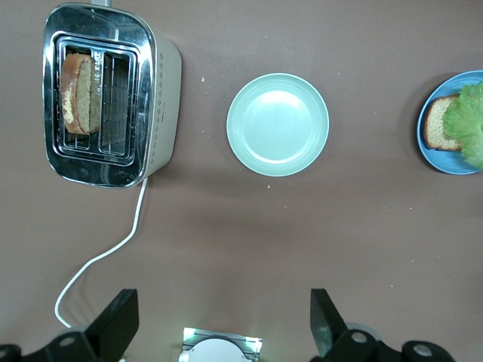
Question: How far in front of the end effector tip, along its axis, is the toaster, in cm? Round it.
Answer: 25

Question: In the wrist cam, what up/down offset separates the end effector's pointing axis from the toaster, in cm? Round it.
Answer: 21 up

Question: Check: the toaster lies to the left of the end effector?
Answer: yes

